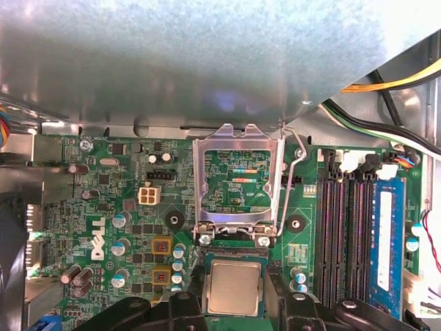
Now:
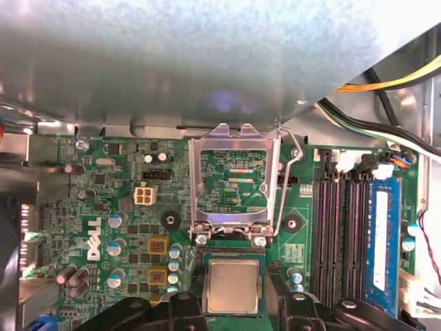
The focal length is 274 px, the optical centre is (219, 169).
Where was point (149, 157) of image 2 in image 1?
[153, 157]
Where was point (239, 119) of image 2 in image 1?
[243, 120]
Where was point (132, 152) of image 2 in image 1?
[136, 152]
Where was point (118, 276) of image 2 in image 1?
[122, 276]
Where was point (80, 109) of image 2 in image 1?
[84, 109]
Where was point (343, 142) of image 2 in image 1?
[347, 142]
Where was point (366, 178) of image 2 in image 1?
[370, 178]
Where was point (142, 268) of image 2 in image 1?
[146, 268]
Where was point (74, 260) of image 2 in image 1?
[79, 260]
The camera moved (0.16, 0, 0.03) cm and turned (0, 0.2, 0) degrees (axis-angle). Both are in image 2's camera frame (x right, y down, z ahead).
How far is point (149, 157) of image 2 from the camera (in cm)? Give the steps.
Match in image 1: (153, 157)
Lens distortion: small
Without the rotation = (153, 157) rotated by (0, -0.2, 0) degrees = (152, 157)
Parallax in x = 152 - 149 = 3 px, too small to triangulate
Depth: about 15.6 cm
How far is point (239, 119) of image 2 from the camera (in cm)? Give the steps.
Match in image 1: (243, 120)
Lens distortion: small
Without the rotation = (243, 120) rotated by (0, -0.2, 0) degrees = (242, 120)
Parallax in x = 242 - 239 = 3 px, too small to triangulate
Depth: about 14.2 cm
